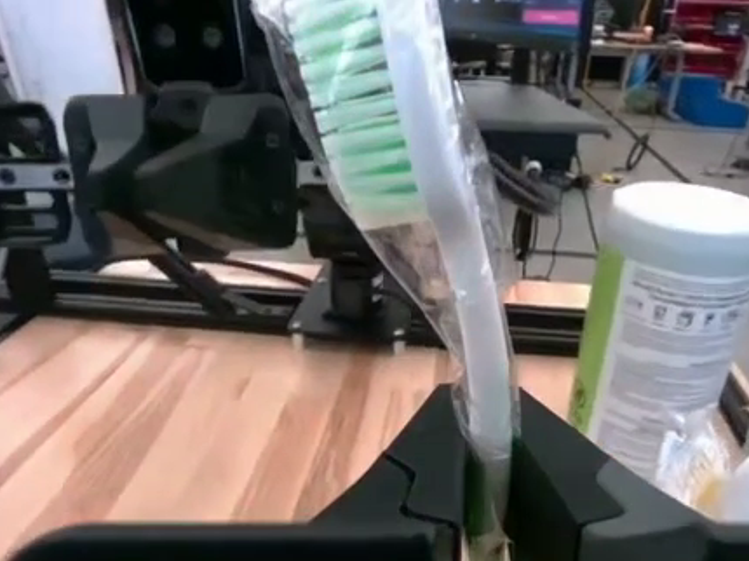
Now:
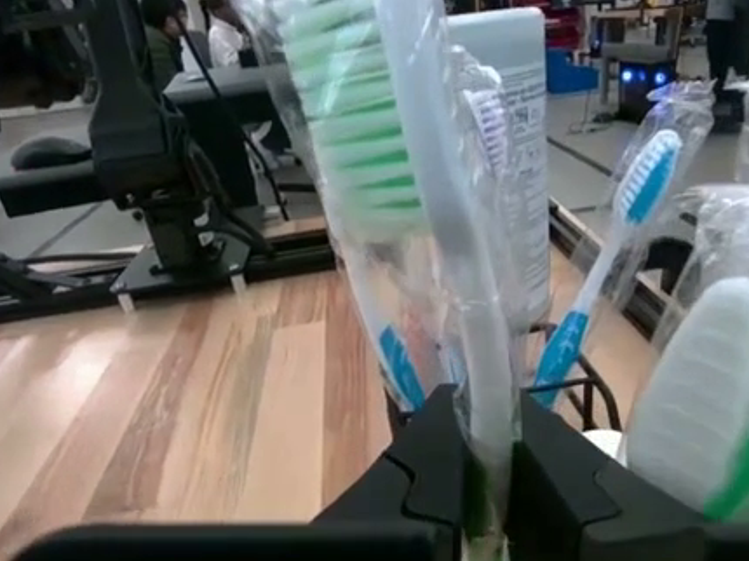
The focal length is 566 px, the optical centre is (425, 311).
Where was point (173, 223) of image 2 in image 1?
[356, 281]
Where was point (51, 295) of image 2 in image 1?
[234, 315]
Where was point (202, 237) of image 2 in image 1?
[375, 296]
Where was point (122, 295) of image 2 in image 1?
[296, 334]
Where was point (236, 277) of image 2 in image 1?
[398, 343]
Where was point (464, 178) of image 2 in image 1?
moved
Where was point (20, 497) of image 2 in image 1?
hidden
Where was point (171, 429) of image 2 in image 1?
hidden
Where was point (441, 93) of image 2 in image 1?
moved
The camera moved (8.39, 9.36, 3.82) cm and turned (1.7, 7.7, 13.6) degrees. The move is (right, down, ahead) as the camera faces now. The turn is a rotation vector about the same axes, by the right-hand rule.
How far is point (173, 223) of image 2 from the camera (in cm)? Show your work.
Same point in image 1: (356, 281)
Lens distortion: small
Without the rotation = (356, 281) rotated by (-1.7, -7.7, -13.6) degrees = (275, 324)
Disparity in x = 275 - 173 = 102 px
Pixels from centre = 275 - 425 = -150 px
Depth = (focal length * move right - pixels from centre * move ahead) / disparity = (566 * 8.39 - (-150) * 3.82) / 102 = (4748.74 - (-573)) / 102 = 5321.74 / 102 = 52.2 cm
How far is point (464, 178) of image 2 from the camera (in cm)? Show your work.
Same point in image 1: it moved, so can't triangulate
Depth by eye ~ 7.2 cm
